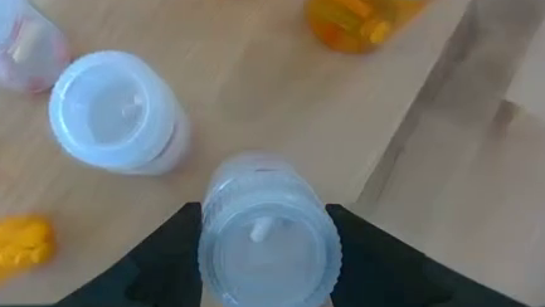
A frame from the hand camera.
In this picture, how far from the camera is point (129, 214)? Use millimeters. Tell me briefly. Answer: 180 millimetres, roughly.
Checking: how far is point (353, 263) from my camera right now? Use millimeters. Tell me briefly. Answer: Close to 85 millimetres.
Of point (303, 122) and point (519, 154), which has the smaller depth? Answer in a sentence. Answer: Point (303, 122) is nearer the lens.
